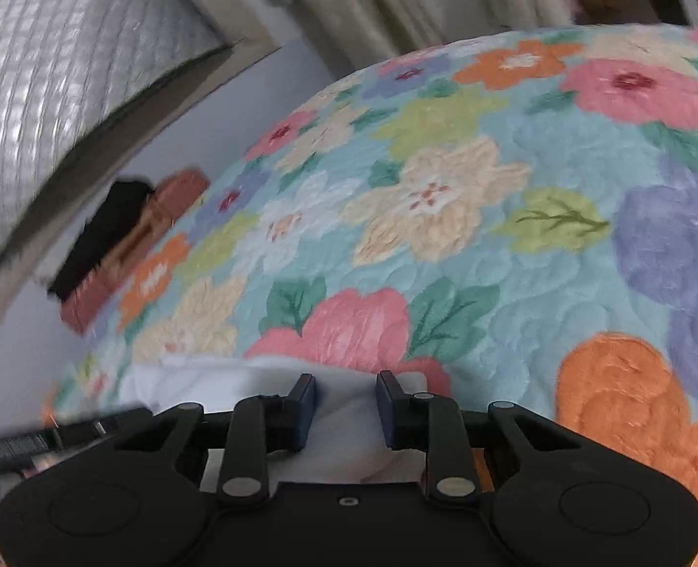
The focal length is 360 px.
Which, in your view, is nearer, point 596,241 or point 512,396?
point 512,396

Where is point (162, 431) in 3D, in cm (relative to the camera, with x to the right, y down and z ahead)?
(-4.7, 3.7, 7.7)

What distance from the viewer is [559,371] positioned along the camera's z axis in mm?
124

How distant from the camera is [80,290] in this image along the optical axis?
0.549 m

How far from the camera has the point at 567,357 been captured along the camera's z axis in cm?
12.6

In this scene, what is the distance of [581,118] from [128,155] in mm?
989

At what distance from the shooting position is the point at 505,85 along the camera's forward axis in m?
0.330

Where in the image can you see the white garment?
(238, 376)

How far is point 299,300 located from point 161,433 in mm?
176

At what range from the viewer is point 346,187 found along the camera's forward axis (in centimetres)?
33.7

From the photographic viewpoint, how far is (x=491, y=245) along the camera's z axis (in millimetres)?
192

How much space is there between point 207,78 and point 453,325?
3.504 ft

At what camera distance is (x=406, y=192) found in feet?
0.910

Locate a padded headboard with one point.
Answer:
(63, 60)

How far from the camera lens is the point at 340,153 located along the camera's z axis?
40.2cm

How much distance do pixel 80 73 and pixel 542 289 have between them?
1.004m

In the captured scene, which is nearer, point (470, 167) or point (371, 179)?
point (470, 167)

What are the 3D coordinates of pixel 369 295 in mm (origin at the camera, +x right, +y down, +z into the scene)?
(12, 7, 218)

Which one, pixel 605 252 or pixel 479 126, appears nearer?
pixel 605 252
